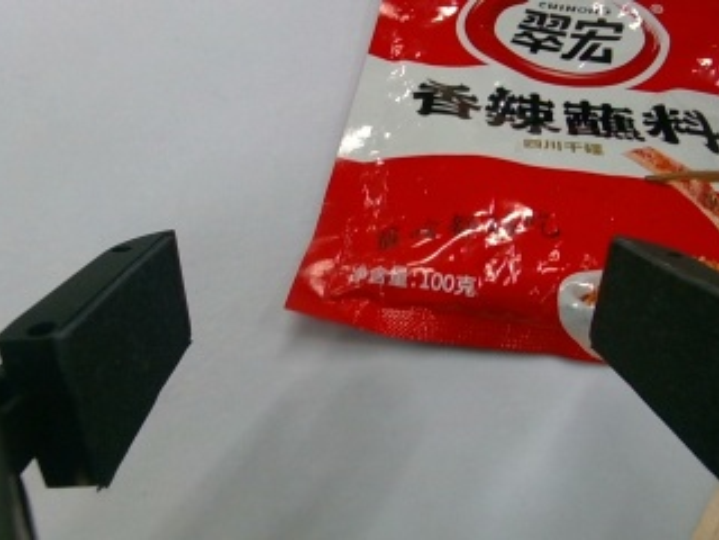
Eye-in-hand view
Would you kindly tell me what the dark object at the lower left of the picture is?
A black gripper finger.
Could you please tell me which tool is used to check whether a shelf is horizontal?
A spirit level.
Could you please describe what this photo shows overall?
A shiny red and white food packet with Chinese writing lies on a plain, pale surface, running off the top and right of the view. Two black gripper fingers reach in from the left and right edges. Soft shadows fall across the surface below the packet.
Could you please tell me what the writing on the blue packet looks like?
The packet is red and white, with mostly Chinese characters.
How far is the packet at (556,169) from where the picture was taken? Give it in m. Return JSON.
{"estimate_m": 0.160}
